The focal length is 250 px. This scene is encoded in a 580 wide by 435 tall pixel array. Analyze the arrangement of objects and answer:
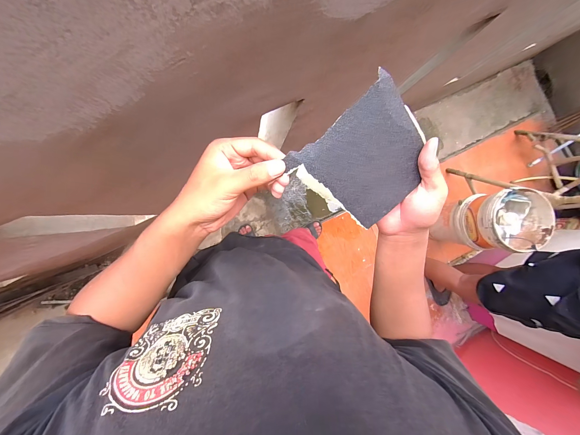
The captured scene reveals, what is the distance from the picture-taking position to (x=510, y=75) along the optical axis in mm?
1685

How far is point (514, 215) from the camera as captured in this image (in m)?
1.294

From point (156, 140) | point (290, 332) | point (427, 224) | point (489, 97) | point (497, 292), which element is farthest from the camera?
point (489, 97)

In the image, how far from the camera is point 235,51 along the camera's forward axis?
0.849 feet

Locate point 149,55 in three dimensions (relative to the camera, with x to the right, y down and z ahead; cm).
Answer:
(-12.0, -13.9, 21.3)

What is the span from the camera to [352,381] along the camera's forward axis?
19.7cm

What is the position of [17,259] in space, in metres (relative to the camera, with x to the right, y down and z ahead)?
(-0.736, 0.114, 0.673)

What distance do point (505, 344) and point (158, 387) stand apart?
6.584 feet

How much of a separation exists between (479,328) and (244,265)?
197.0 cm

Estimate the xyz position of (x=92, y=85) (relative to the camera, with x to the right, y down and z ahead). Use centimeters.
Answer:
(-17.0, -11.4, 21.4)

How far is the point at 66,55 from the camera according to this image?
178 mm

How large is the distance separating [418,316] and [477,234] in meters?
1.155

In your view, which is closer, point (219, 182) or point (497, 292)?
point (219, 182)

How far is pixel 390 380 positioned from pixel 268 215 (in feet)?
4.358

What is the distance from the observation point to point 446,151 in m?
1.671

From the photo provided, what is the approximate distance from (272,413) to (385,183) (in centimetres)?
23.8

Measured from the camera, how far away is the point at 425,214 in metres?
0.295

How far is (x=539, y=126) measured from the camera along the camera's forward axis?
165.9 centimetres

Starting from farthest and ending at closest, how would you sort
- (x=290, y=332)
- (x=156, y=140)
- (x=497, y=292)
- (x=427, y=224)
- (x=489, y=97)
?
1. (x=489, y=97)
2. (x=497, y=292)
3. (x=156, y=140)
4. (x=427, y=224)
5. (x=290, y=332)

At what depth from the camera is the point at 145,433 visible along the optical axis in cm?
15.9

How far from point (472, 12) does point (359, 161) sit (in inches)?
18.31

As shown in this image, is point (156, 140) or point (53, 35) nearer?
point (53, 35)
